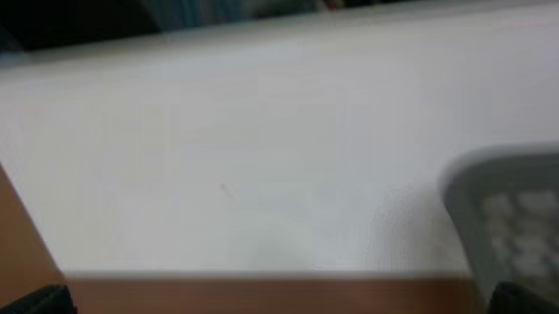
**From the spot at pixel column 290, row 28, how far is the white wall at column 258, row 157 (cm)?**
They're about 17.3 cm apart.

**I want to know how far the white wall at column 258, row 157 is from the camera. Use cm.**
Looks like 54.5 cm.

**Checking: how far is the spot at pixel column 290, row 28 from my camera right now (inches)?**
That's 18.8 in.

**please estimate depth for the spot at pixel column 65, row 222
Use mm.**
The spot at pixel column 65, row 222 sits about 646 mm away.

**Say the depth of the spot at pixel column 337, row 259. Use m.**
0.611 m, roughly.

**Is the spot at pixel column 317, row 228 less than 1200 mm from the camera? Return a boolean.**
True

